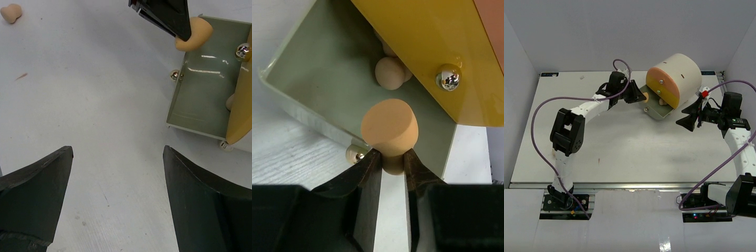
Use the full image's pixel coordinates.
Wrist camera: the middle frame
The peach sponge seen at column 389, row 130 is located 2.6 cm from the end effector's fingertips.
